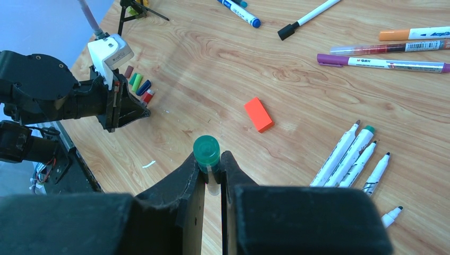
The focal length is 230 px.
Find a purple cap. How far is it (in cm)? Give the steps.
Position in the image: (338, 61)
Edges: (317, 59), (347, 62)
Apparent span = sqrt((347 - 317)^2 + (62 - 59)^2) = 30 px
Physical span: about 3.9 cm
Depth = focal length * physical span / apparent span = 230 * 3.9 / 30 = 29.9 cm
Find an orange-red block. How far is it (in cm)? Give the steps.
Position in the image: (263, 122)
Edges: (251, 119), (266, 110)
Apparent span = sqrt((266 - 251)^2 + (119 - 110)^2) = 17 px
Physical span: about 2.5 cm
Depth = focal length * physical span / apparent span = 230 * 2.5 / 17 = 33.8 cm
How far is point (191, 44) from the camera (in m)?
0.48
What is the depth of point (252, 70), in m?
0.38
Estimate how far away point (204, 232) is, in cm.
32.7
